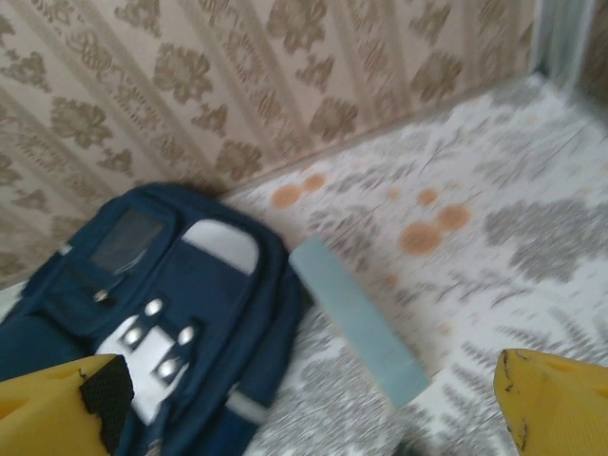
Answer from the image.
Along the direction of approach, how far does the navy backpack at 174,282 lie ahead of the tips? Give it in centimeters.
25.5
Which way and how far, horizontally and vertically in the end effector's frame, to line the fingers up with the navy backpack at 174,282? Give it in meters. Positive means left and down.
+0.137, +0.142
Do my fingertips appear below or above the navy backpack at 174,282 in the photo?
below
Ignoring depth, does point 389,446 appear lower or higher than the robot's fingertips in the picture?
lower
